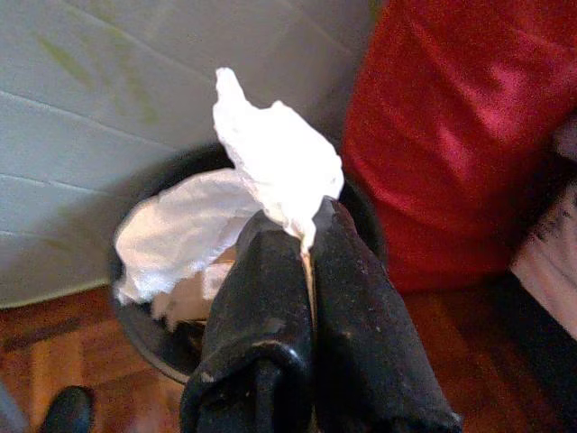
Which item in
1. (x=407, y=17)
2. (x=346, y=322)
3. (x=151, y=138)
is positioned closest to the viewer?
(x=346, y=322)

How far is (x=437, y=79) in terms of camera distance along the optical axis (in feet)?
0.940

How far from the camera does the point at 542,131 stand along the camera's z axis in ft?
1.057

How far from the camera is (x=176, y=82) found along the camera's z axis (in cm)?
36.3

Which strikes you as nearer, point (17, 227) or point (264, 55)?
point (264, 55)

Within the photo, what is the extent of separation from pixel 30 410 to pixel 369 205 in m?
0.609

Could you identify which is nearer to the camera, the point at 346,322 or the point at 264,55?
the point at 346,322

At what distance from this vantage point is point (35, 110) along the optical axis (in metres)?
0.344

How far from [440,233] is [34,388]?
661 millimetres

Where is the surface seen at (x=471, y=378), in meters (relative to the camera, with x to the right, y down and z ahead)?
(0.291, 0.264, 0.581)

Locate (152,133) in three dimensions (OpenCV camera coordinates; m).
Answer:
(-0.150, -0.088, 0.405)

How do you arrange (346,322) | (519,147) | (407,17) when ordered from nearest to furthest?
1. (346,322)
2. (407,17)
3. (519,147)

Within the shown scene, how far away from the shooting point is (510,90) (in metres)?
0.279

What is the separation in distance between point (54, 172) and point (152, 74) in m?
0.168

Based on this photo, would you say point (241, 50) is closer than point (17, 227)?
Yes

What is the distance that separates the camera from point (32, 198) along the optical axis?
1.399ft

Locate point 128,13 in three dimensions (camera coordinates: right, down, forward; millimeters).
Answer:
(-131, -163, 300)

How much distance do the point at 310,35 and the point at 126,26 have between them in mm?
170

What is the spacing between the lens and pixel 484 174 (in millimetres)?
356

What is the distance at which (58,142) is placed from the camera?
378 mm

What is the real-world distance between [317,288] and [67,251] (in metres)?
0.572

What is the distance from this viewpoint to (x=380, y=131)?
35.4cm

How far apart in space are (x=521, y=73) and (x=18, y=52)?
1.292 feet
